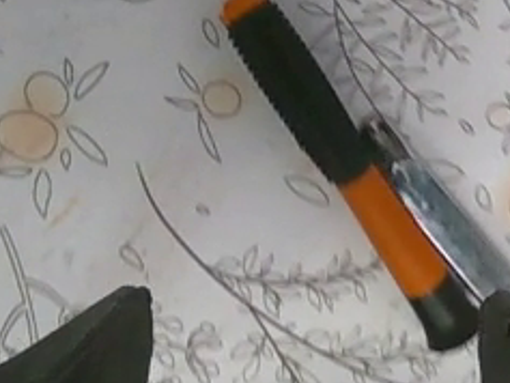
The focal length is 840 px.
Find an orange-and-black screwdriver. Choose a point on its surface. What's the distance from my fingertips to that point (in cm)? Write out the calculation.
Where the fingertips would meet: at (311, 310), depth ≈ 14.9 cm
Orange-and-black screwdriver: at (276, 54), depth ≈ 17.1 cm
Forward = object depth - fingertip depth = 17.1 - 14.9 = 2.2 cm
Right of the fingertips ≈ -0.8 cm
Down from the fingertips ≈ -4.9 cm
Distance = sqrt(forward^2 + right^2 + down^2) = sqrt(2.2^2 + (-0.8)^2 + (-4.9)^2) = 5.4 cm
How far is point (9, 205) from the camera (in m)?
0.180
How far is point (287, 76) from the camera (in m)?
0.172
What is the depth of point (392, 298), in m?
0.202
